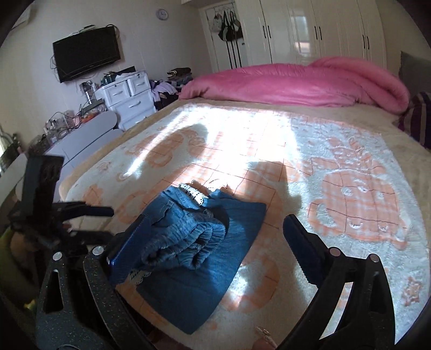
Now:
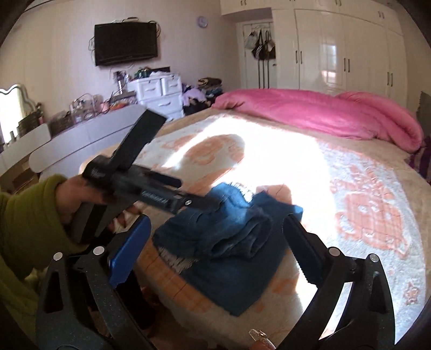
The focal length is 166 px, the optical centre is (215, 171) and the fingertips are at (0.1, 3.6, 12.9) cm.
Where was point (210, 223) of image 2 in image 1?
[152, 233]
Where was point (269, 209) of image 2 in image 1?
[224, 210]
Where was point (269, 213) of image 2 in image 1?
[223, 215]
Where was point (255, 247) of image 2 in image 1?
[202, 255]
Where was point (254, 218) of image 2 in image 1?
[203, 222]
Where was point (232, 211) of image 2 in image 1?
[178, 217]
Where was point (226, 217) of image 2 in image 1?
[170, 224]
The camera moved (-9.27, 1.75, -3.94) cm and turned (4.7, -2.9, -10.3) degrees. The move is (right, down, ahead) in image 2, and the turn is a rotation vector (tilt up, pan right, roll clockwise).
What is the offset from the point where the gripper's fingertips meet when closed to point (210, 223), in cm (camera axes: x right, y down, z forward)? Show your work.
Same point in image 1: (152, 233)
Lens distortion: too large to triangulate
Estimated depth: about 28.1 cm
Right of the camera: about -0.9 cm
Down from the camera: about 9.2 cm
From the fingertips = (right, down, depth) - fingertips = (-0.9, 9.2, 28.1) - (0.1, 3.6, 12.9) = (-1.0, 5.6, 15.2) cm
Between the fingers? no
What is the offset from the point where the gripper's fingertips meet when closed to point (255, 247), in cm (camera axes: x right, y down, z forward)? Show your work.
Same point in image 1: (202, 255)
Lens distortion: too large to triangulate
Estimated depth: about 24.1 cm
Right of the camera: about 6.4 cm
Down from the camera: about 12.2 cm
From the fingertips = (right, down, depth) - fingertips = (6.4, 12.2, 24.1) - (0.1, 3.6, 12.9) = (6.3, 8.6, 11.2) cm
Between the fingers? no
